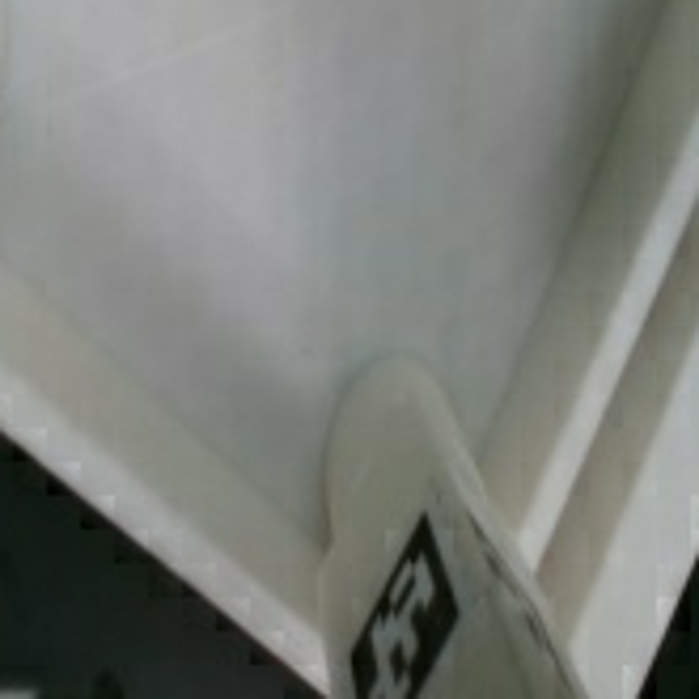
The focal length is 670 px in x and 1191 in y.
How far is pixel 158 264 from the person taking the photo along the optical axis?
5.90 inches

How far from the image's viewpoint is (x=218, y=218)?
150mm

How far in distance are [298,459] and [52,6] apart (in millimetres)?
76

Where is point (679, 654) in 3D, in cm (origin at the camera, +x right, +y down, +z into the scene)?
(9.5, 4.9, 19.1)

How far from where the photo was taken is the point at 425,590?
103 mm

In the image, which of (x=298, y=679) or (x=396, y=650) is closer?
(x=396, y=650)

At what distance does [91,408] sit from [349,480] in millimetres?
53

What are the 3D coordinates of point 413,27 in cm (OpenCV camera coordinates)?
(1.4, -4.0, 14.9)

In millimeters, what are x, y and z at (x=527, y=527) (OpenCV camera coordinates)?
(38, 22, 143)

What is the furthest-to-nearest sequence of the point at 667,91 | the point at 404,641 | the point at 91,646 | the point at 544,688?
the point at 91,646 > the point at 667,91 > the point at 404,641 > the point at 544,688

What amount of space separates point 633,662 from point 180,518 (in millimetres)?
105

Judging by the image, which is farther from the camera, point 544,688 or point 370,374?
point 370,374

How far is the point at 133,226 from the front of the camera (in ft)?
0.485

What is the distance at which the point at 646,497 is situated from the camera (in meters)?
0.148

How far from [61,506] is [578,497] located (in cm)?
12.4

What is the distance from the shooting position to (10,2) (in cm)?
13.7

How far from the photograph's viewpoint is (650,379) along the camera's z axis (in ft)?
0.494

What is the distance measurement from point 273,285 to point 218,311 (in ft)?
0.042

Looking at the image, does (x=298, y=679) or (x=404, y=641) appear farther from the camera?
(x=298, y=679)

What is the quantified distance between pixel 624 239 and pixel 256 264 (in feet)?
0.263

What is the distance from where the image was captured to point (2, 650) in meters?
0.163

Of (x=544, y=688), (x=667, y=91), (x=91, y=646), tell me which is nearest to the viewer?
(x=544, y=688)

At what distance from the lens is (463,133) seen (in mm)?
154
